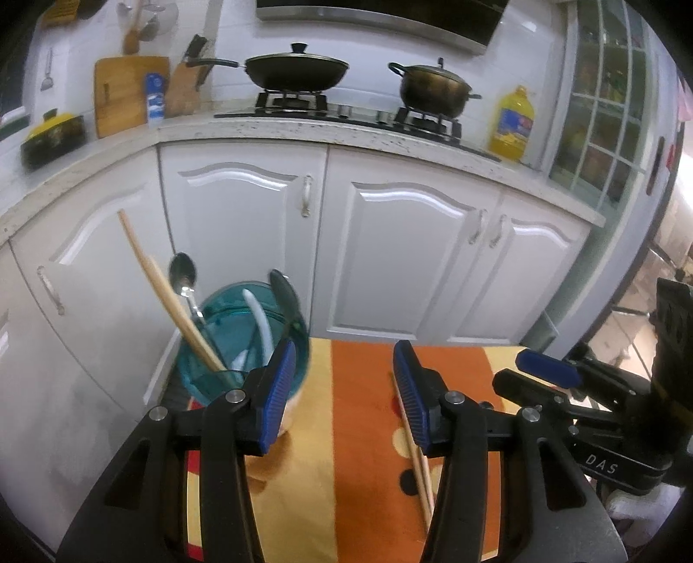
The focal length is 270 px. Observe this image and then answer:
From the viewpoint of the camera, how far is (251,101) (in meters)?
0.897

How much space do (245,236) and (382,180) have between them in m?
0.385

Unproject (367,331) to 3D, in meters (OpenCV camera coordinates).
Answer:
(0.074, 0.174, 0.913)

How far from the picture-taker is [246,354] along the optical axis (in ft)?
0.856

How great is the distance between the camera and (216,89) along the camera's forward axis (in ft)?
2.764

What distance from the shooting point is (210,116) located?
22.42 inches

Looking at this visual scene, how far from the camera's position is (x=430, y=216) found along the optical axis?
637mm

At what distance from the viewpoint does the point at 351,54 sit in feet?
2.573

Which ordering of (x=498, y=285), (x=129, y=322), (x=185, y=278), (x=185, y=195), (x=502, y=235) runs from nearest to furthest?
(x=185, y=278), (x=129, y=322), (x=185, y=195), (x=502, y=235), (x=498, y=285)

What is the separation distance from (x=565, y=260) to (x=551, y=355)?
38.8cm

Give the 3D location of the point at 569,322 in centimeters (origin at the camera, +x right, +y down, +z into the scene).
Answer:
(85.4, 15.2, 74.8)

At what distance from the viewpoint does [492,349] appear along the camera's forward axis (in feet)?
1.361

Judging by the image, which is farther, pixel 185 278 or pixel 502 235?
pixel 502 235

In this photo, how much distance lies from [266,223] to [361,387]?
0.488 m

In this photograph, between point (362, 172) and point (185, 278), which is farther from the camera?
point (362, 172)

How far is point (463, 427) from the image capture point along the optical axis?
6.3cm

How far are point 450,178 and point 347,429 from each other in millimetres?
564

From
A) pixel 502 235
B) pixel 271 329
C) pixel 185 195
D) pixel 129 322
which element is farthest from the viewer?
pixel 502 235

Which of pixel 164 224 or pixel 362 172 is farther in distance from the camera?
pixel 164 224

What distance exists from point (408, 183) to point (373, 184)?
83 millimetres

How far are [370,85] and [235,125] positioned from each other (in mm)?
696

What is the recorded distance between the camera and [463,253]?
0.703 metres

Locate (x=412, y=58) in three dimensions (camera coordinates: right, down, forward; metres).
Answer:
(0.271, -0.904, 0.780)
